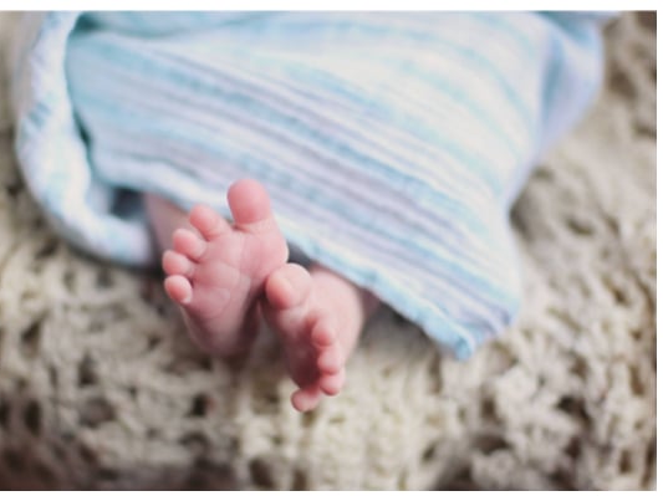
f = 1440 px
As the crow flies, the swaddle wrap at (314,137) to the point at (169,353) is 112 mm.
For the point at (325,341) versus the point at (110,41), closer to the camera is the point at (325,341).
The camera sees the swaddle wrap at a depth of 624 mm.
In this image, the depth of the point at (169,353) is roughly 624 mm.
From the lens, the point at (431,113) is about 629 mm away.
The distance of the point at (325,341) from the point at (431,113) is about 133 mm.
